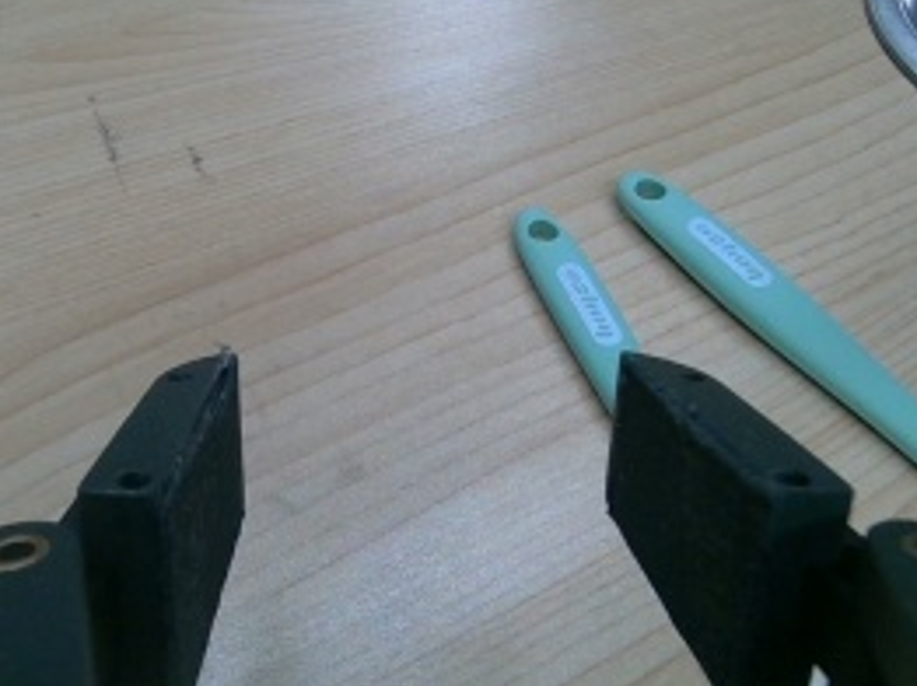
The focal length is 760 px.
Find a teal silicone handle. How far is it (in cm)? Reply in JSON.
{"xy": [565, 274], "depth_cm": 18.3}
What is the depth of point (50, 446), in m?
0.165
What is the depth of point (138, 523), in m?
0.071
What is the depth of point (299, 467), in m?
0.163
